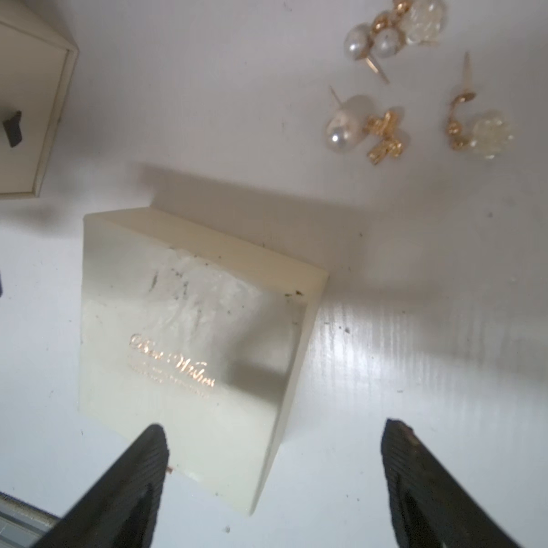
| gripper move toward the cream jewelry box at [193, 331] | 3 centimeters left, 2 centimeters up, 3 centimeters forward. |
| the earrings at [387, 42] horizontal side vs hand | Right. |
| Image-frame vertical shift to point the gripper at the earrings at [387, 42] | Up. |
